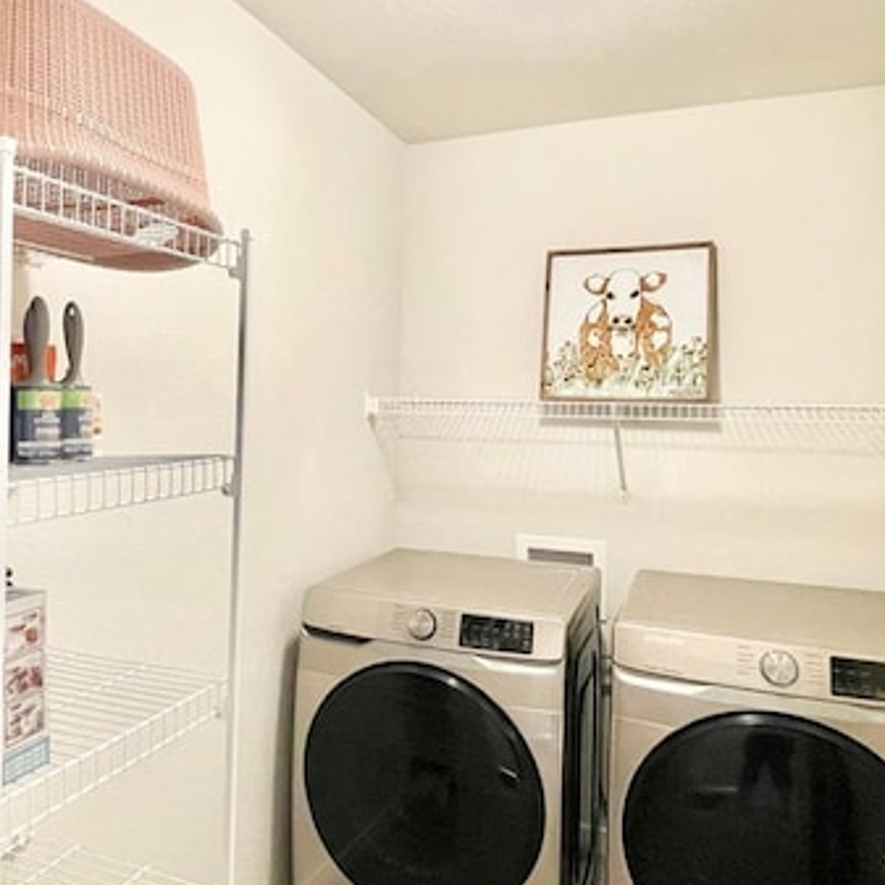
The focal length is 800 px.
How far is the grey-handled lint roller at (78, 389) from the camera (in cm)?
109.6
